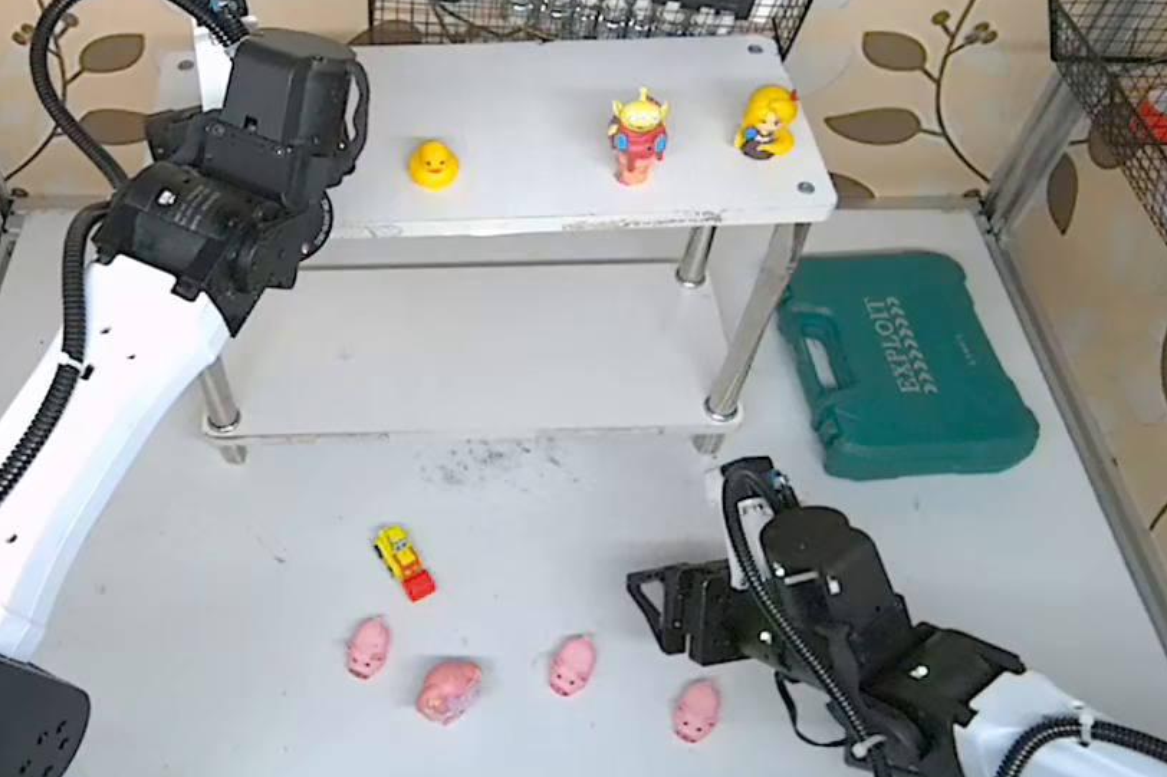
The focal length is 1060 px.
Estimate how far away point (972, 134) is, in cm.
117.6
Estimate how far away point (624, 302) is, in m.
1.07
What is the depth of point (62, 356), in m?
0.47
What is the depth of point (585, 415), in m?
0.97
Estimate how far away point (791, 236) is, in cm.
78.3
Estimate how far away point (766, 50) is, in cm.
85.6
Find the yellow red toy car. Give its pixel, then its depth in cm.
(398, 547), 92.9 cm
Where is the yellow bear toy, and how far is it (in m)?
(762, 129), 0.761 m
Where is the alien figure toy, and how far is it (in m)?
(638, 140), 0.716 m
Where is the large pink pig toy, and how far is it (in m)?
(443, 691), 0.824 m
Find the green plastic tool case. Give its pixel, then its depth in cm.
(894, 365), 101.1 cm
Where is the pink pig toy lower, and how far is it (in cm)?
(693, 714), 83.8 cm
